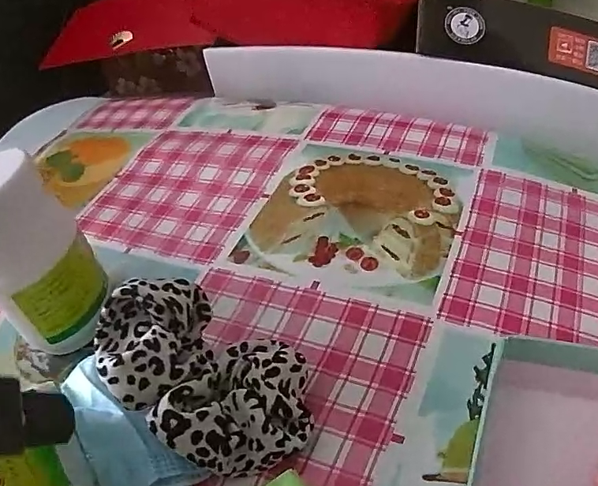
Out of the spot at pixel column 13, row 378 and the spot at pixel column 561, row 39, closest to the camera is the spot at pixel column 13, row 378.
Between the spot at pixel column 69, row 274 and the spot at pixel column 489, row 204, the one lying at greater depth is the spot at pixel column 489, row 204.
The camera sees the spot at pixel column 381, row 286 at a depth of 9.2 in.
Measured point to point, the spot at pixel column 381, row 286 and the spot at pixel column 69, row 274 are 5.9 in apart.
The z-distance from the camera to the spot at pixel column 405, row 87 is 15.1 in.
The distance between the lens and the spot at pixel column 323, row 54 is 15.9 in.
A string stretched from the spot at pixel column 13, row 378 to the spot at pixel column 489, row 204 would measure 9.9 in.
